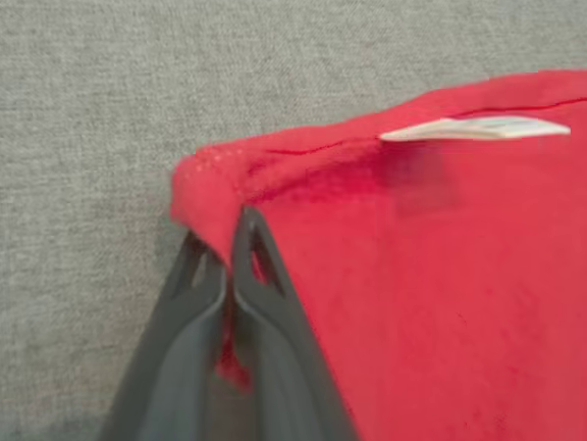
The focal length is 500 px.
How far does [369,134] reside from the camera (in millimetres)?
146

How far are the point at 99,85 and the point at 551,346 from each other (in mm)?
138

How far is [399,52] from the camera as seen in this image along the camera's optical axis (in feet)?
0.549

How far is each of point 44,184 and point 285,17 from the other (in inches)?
3.59

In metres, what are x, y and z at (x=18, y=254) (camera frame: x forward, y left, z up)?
(0.101, 0.060, -0.008)

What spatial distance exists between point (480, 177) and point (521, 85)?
4.6cm

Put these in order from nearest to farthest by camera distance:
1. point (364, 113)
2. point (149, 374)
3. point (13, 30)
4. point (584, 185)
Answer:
1. point (149, 374)
2. point (13, 30)
3. point (364, 113)
4. point (584, 185)

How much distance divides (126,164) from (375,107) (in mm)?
77

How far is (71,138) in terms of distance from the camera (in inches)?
4.51

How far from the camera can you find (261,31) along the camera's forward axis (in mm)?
149

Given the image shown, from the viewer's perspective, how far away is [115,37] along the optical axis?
0.130m

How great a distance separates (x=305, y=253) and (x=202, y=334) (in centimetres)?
5.7

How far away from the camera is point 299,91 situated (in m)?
0.146

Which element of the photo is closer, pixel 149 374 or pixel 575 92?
pixel 149 374

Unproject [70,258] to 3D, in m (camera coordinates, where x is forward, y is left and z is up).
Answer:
(0.105, 0.049, -0.009)

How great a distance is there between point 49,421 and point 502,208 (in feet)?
0.434

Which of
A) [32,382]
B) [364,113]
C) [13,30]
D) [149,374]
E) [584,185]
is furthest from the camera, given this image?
[584,185]

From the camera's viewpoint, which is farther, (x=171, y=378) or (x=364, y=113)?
(x=364, y=113)

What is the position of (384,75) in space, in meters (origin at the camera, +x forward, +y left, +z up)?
(0.161, -0.028, 0.046)

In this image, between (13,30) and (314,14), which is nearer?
(13,30)

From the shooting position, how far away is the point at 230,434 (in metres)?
0.107

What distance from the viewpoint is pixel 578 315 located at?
0.499 ft

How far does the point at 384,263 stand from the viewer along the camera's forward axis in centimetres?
13.5
